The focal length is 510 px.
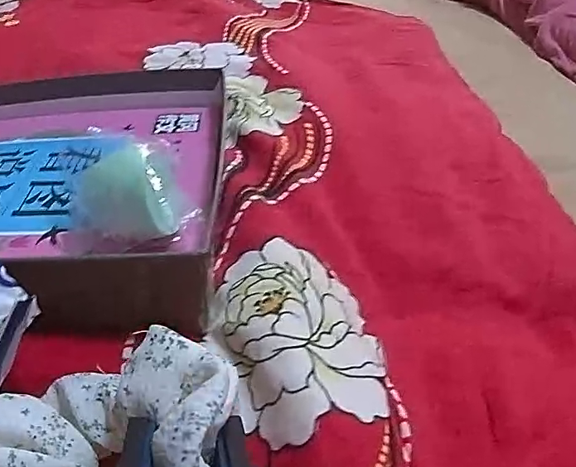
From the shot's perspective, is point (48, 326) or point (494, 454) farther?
point (48, 326)

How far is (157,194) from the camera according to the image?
0.218 metres

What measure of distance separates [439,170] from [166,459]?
10.83 inches

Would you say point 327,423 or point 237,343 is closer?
point 327,423

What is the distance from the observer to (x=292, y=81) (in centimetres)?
41.2

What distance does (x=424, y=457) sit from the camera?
16.4 cm

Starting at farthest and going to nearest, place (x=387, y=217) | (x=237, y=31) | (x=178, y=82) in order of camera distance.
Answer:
(x=237, y=31) → (x=178, y=82) → (x=387, y=217)

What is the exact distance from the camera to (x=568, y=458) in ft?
0.552

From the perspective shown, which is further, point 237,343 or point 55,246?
point 55,246

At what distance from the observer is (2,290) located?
15.3 centimetres

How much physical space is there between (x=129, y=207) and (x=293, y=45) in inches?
13.71

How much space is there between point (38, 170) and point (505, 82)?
0.497 meters

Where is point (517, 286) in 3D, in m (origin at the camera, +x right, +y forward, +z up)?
(0.122, 0.249, -0.024)

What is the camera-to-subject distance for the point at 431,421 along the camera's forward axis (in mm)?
178

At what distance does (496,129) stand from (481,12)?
1.971 feet

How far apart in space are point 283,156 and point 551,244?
0.171 meters

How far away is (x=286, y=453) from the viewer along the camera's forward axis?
148mm

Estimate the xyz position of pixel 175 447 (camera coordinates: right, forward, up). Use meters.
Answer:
(-0.024, 0.101, -0.046)

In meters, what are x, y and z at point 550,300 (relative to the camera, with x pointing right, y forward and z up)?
(0.141, 0.244, -0.030)

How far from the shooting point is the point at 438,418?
7.07 inches

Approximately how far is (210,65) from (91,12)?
9.45 inches

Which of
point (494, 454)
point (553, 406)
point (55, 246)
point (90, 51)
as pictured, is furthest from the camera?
point (90, 51)

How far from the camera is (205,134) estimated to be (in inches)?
13.18
